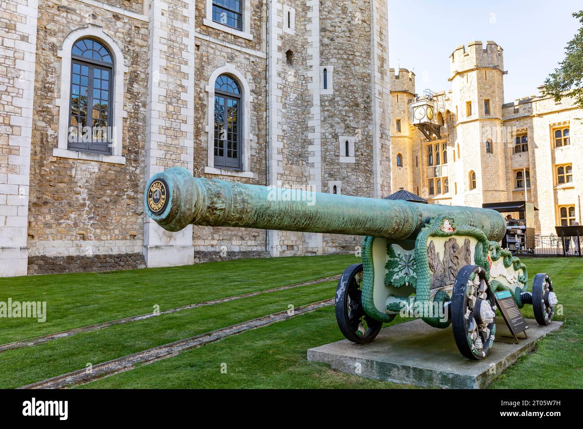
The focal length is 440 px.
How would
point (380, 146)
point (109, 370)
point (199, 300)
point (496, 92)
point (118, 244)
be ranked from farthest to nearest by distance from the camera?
1. point (496, 92)
2. point (380, 146)
3. point (118, 244)
4. point (199, 300)
5. point (109, 370)

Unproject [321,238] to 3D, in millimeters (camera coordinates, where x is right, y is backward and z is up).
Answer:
(1270, -18328, -1025)

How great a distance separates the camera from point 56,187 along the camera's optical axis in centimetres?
1241

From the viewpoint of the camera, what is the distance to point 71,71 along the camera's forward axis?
13.1m

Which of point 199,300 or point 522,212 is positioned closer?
point 199,300

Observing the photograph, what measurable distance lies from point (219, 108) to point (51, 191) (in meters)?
6.73

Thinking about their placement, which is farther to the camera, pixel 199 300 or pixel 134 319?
pixel 199 300

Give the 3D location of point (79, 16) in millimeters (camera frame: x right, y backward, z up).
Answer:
(-6413, -13195, 5980)

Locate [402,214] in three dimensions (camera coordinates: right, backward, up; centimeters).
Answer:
(95, -374, 0)

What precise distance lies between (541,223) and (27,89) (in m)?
33.6

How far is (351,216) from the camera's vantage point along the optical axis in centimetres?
327

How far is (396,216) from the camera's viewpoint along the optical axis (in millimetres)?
3684

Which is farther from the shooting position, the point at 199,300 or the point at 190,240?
the point at 190,240

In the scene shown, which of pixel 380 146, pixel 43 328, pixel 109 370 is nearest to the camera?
pixel 109 370

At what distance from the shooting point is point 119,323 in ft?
19.8

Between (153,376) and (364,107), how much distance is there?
17492mm

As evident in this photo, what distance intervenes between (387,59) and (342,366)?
64.4ft

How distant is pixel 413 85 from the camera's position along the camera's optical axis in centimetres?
4103

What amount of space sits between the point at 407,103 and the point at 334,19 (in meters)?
23.4

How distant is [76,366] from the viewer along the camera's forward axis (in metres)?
4.19

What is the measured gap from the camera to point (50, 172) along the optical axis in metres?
12.3

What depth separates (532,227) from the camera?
68.4 feet

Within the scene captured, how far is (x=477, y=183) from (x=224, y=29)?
2567cm
